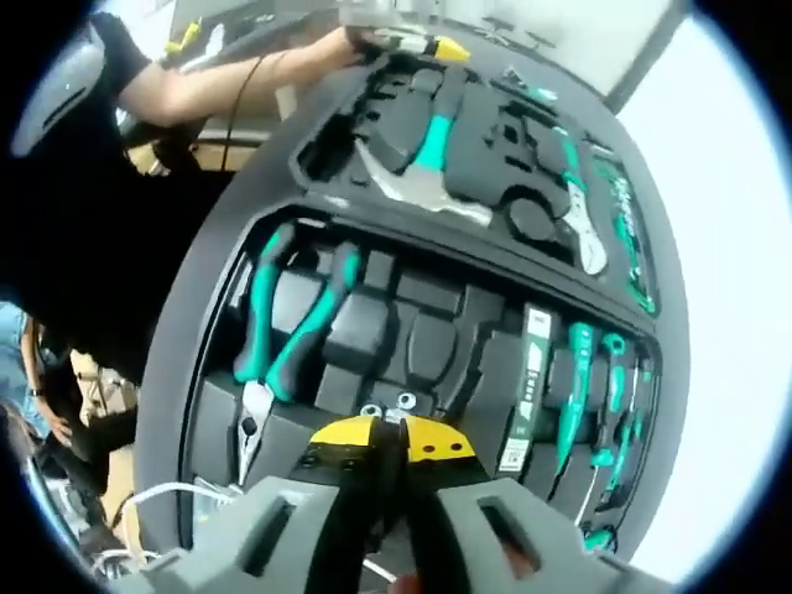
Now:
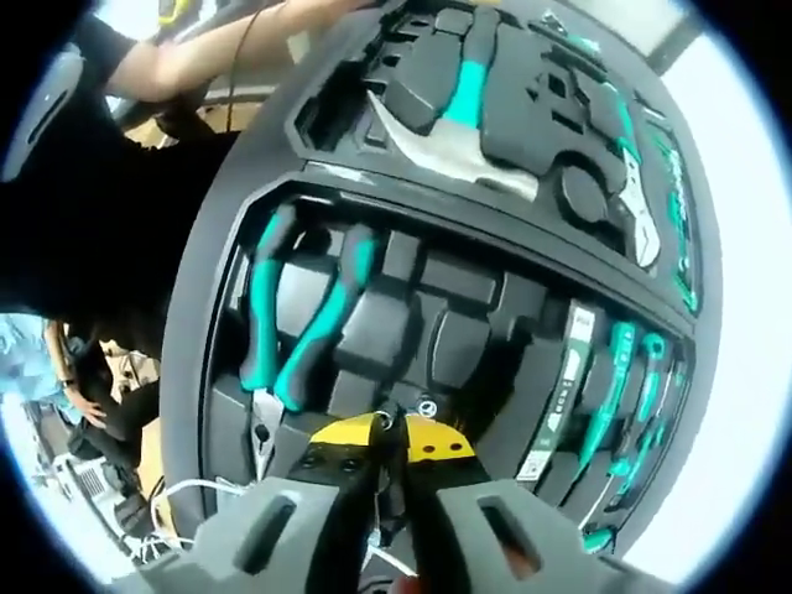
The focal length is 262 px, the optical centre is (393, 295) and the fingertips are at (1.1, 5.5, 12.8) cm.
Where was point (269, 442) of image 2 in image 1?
[256, 436]
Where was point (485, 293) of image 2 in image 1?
[451, 304]
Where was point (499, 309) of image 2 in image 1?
[463, 316]
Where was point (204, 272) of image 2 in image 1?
[206, 277]
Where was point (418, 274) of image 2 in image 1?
[394, 286]
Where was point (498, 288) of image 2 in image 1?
[461, 299]
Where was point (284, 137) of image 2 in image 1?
[287, 169]
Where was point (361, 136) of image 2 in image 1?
[347, 177]
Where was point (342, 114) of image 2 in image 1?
[333, 157]
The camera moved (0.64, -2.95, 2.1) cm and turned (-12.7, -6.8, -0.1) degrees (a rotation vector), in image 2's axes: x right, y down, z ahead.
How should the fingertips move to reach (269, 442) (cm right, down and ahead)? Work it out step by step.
In image 1: (256, 436)
Lens distortion: significant, but it mostly cancels in the depth
Corrected for the turn = (256, 436) rotated by (12.7, 6.8, 0.1) degrees = (303, 363)
Parallax in y = 363 - 442 = -79 px
Pixels from centre = 363 - 295 = 68 px
Depth = (focal length * move down - pixels from centre * move ahead) / parallax = (262 * (-2.95) - 68 * 2.1) / (-79) = (-772.9 - 142.8) / (-79) = -915.7 / (-79) = 11.6 cm
Right of the camera ~ -6.8 cm
Down from the camera ~ 8.1 cm
From the fingertips = (right, down, depth) - fingertips = (-6.8, 8.1, 11.6) - (1.1, 5.5, 12.8) = (-7.9, 2.6, -1.2) cm
Would closing now pinch that exact spot? no
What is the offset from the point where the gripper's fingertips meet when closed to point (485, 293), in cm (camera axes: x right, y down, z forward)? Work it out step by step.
In image 1: (451, 304)
Lens distortion: small
Corrected for the turn = (451, 304) rotated by (12.7, 6.8, 0.1) degrees = (486, 245)
Parallax in y = 245 - 293 = -48 px
Pixels from centre = 245 - 295 = -50 px
Depth = (focal length * move down - pixels from centre * move ahead) / parallax = (262 * (-2.95) - (-50) * 2.1) / (-48) = (-772.9 - (-105)) / (-48) = -667.9 / (-48) = 13.9 cm
Right of the camera ~ 5.1 cm
Down from the camera ~ -0.1 cm
From the fingertips = (right, down, depth) - fingertips = (5.1, -0.1, 13.9) - (1.1, 5.5, 12.8) = (4.0, -5.6, 1.1) cm
Would closing now pinch that exact spot? no
